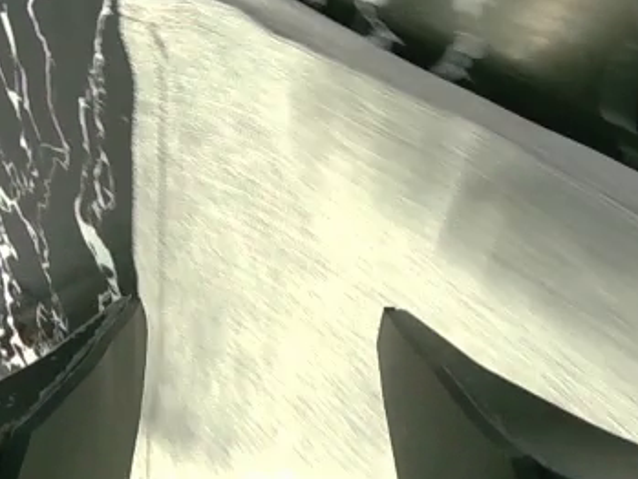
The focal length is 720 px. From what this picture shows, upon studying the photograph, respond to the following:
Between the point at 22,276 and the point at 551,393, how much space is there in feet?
0.94

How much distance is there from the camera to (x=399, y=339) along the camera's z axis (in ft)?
0.41

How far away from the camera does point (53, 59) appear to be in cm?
26.0

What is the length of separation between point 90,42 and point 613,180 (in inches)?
6.88

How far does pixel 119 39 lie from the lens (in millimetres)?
230

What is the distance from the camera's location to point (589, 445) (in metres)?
0.08

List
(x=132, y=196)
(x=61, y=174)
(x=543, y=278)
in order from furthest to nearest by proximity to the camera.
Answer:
1. (x=61, y=174)
2. (x=132, y=196)
3. (x=543, y=278)

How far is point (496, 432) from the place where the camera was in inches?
3.28

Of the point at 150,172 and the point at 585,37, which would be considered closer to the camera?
the point at 585,37

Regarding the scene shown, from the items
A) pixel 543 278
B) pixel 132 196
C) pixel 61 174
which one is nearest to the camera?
pixel 543 278

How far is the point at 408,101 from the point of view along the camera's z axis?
0.17 meters

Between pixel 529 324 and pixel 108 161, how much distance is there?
168 mm

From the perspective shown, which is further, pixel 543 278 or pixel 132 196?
pixel 132 196

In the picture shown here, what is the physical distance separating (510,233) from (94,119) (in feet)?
0.54

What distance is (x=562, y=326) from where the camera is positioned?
0.16m

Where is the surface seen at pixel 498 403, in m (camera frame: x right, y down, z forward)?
(0.023, 0.021, 0.093)

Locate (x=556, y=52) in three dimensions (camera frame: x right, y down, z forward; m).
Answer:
(0.047, -0.037, 0.146)

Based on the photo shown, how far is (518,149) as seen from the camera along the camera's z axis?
0.16m

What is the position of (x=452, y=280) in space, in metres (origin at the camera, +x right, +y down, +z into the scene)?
(0.032, 0.010, 0.177)

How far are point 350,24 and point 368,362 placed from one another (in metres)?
0.10

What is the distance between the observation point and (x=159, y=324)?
27.8 cm

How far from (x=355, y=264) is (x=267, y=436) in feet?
0.33
